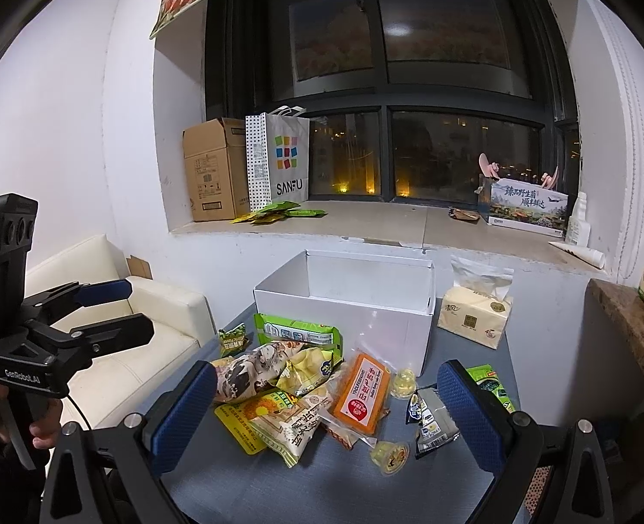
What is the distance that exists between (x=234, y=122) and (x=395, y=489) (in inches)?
42.62

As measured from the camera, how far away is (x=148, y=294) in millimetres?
986

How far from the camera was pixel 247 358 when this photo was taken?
33.0 centimetres

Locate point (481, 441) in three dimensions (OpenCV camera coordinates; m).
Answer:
(0.053, 0.058, 0.061)

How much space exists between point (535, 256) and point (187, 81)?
135.8 centimetres

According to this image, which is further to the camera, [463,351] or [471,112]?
[471,112]

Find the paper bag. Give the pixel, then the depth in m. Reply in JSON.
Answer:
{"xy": [281, 157], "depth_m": 0.998}

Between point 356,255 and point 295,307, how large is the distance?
20.9cm

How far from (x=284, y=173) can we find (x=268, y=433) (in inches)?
38.09

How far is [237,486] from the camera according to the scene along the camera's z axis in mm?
213

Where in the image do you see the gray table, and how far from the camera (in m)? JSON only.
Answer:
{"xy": [329, 498], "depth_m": 0.202}

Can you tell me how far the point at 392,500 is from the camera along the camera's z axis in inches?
7.51

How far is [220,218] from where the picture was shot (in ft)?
3.148

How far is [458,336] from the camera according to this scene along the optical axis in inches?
17.48

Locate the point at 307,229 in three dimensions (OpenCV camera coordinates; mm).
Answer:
(-40, -89, 725)

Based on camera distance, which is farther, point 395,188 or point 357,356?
point 395,188

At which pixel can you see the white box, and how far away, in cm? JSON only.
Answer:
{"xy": [351, 308], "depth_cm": 36.2}

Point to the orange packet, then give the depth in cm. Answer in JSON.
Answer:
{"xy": [364, 394], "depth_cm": 29.1}

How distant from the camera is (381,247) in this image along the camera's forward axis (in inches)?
23.95

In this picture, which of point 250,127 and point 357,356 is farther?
point 250,127

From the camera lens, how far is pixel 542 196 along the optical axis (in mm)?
616
